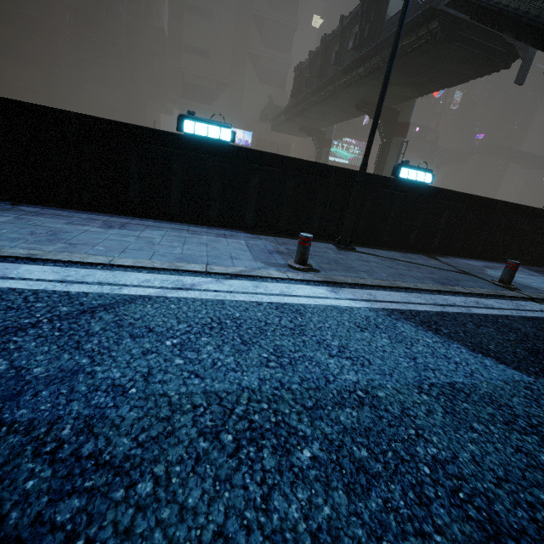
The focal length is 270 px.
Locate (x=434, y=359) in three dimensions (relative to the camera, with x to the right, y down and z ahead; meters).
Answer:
(1.64, 0.88, 2.73)

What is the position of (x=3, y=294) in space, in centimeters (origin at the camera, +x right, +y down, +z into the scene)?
(-248, 21, 251)

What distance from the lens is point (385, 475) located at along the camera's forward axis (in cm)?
150

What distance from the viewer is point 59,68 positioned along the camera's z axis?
47406 mm

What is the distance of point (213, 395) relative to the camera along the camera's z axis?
182 centimetres

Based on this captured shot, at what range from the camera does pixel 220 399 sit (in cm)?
179

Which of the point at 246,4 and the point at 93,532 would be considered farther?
the point at 246,4

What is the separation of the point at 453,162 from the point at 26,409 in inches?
2854

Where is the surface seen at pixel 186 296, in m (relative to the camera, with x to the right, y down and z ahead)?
(-0.97, 0.28, 3.10)

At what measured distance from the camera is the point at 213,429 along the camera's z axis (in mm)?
1582

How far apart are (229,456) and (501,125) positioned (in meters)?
92.4

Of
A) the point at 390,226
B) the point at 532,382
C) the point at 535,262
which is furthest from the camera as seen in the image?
the point at 535,262

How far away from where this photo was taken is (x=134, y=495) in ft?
3.97

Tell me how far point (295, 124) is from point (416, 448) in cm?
3752

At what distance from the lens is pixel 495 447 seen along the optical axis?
181 centimetres

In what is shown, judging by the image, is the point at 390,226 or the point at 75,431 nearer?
the point at 75,431

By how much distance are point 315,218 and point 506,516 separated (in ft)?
21.8

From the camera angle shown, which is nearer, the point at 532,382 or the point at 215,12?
the point at 532,382

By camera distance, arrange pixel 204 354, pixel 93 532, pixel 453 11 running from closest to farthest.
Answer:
pixel 93 532 → pixel 204 354 → pixel 453 11

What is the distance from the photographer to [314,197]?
7.23 meters

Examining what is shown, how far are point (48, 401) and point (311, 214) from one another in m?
6.69

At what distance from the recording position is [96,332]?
87.5 inches

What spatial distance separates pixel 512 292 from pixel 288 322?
564cm
